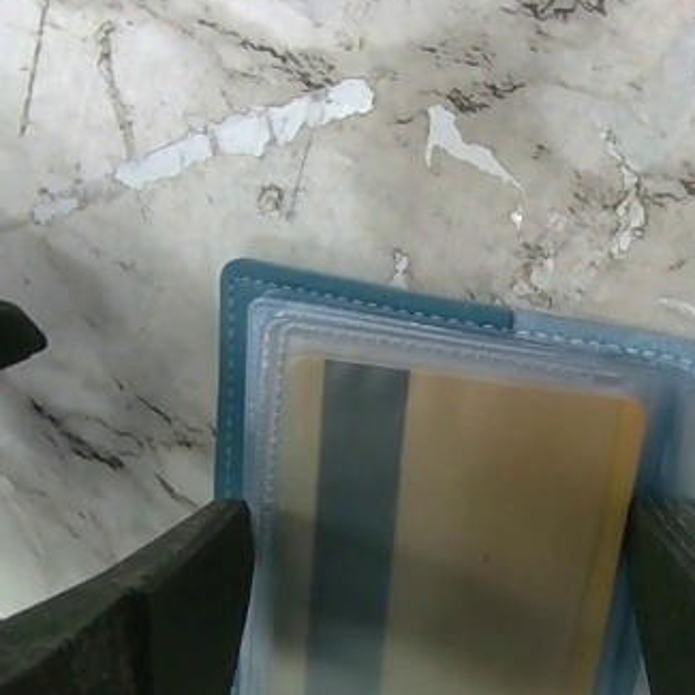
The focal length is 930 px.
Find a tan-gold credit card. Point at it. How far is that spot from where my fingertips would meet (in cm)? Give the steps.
Where the fingertips would meet: at (443, 516), depth ~ 14.9 cm
Tan-gold credit card: at (456, 480), depth ~ 14.2 cm
Forward = object depth - fingertip depth = 14.2 - 14.9 = -0.7 cm
Right of the fingertips ~ 0.2 cm
Down from the fingertips ~ -0.6 cm
Straight-line distance = sqrt(forward**2 + right**2 + down**2) = sqrt((-0.7)**2 + 0.2**2 + (-0.6)**2) = 0.9 cm
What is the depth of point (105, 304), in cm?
19.7
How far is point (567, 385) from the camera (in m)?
0.137
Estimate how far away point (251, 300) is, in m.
0.177
